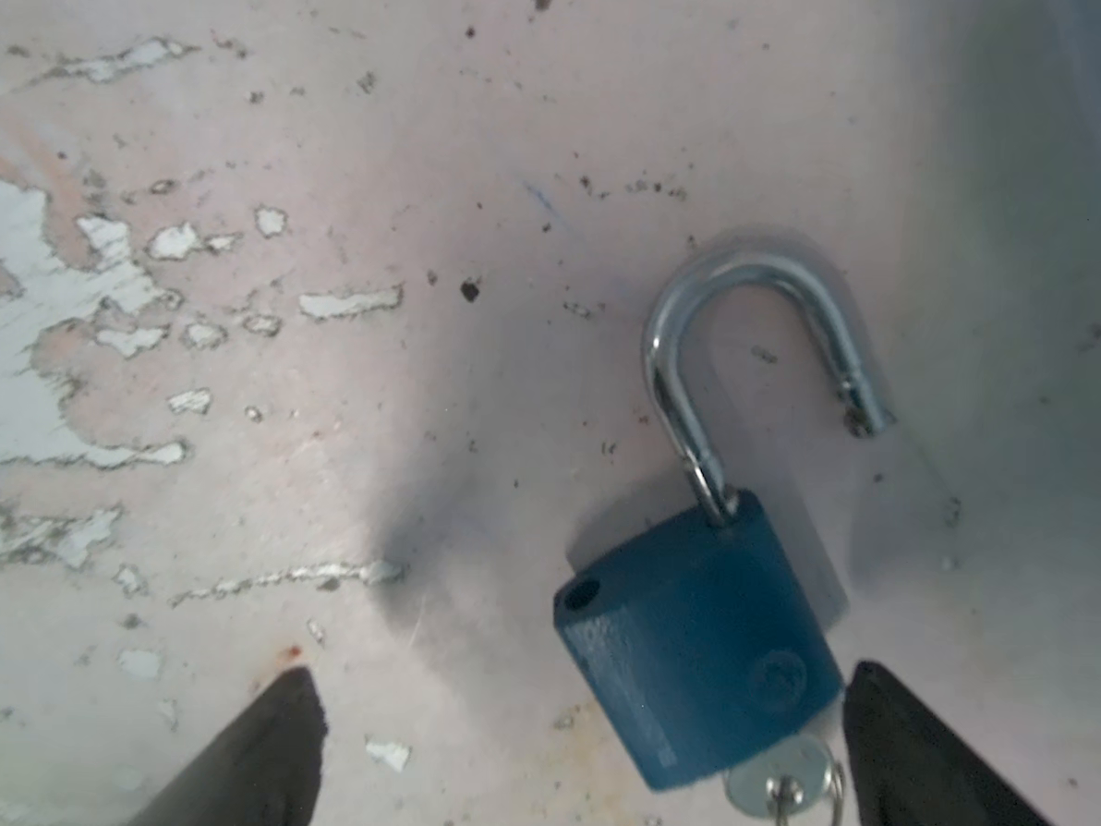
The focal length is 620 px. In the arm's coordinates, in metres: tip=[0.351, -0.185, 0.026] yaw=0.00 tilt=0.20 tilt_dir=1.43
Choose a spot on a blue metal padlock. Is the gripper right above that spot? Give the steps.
Blue metal padlock: at (688, 626)
Where the gripper would land: (568, 664)
Gap right in the image ≈ 0.018 m
Gap up in the image ≈ 0.007 m
Image right, in the arm's axes = (cos(yaw), sin(yaw)) = (cos(0.00), sin(0.00)) = (1.000, 0.000)
Image up, in the arm's axes = (-sin(yaw), cos(yaw)) = (0.000, 1.000)
Move = gap right * image right + gap up * image up = 0.018 * (1.000, 0.000) + 0.007 * (0.000, 1.000) = (0.018, 0.007) m
New position = tip + move = (0.351, -0.185) + (0.018, 0.007) = (0.369, -0.178) m
Distance to move = sqrt(0.018^2 + 0.007^2) = 0.019 m
Lined up (within 0.02 m)? 0.019 < 0.02, so yes
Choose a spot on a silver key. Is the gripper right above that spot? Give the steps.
Silver key: at (793, 773)
Where the gripper would land: (568, 664)
Gap right in the image ≈ 0.044 m
Gap up in the image ≈ -0.035 m
Image right, in the arm's axes = (cos(yaw), sin(yaw)) = (cos(0.00), sin(0.00)) = (1.000, 0.000)
Image up, in the arm's axes = (-sin(yaw), cos(yaw)) = (0.000, 1.000)
Move = gap right * image right + gap up * image up = 0.044 * (1.000, 0.000) + (-0.035) * (0.000, 1.000) = (0.044, -0.035) m
New position = tip + move = (0.351, -0.185) + (0.044, -0.035) = (0.395, -0.220) m
Distance to move = sqrt(0.044^2 + (-0.035)^2) = 0.056 m
Lined up (within 0.02 m)? 0.056 >= 0.02, so no
